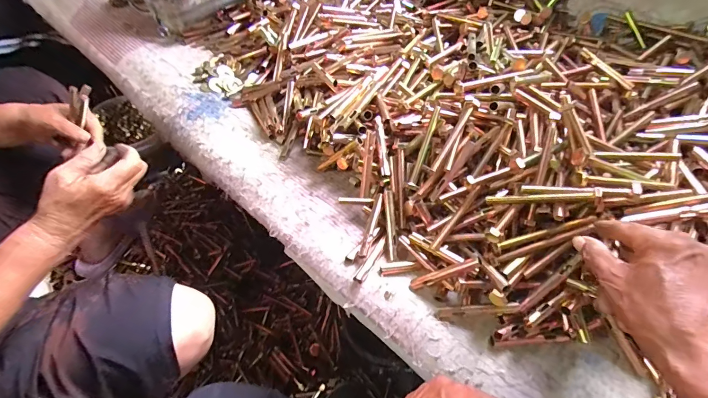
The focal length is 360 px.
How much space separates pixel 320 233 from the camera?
0.453 metres

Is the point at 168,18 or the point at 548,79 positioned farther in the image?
the point at 168,18

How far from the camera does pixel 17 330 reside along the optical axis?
0.422 metres

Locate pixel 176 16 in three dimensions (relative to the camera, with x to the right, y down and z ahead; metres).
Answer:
(-0.317, -0.328, 0.639)

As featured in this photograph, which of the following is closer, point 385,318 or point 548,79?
point 385,318

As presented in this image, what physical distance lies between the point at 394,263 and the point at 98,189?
1.124ft

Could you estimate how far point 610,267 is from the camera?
0.290m

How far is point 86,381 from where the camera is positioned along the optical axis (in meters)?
0.402

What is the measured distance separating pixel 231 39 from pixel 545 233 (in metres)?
0.607

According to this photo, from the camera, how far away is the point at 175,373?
439 millimetres

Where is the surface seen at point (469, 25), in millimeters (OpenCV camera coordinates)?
(194, -292, 599)

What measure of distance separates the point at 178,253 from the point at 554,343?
0.777 meters

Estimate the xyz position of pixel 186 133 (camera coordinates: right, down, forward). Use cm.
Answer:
(-26.6, -10.5, 56.5)

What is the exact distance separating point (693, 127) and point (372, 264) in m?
0.416

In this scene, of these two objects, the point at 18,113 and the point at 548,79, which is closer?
the point at 548,79

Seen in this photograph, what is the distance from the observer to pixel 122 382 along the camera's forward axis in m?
0.423

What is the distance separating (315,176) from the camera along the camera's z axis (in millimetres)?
515

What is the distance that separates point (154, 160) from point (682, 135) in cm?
114.6

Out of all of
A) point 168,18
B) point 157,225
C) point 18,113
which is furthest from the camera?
point 157,225

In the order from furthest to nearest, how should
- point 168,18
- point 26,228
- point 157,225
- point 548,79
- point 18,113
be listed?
point 157,225, point 168,18, point 18,113, point 548,79, point 26,228

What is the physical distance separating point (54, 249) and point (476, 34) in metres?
0.651

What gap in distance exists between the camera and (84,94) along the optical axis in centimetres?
50.9

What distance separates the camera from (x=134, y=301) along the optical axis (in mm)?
447
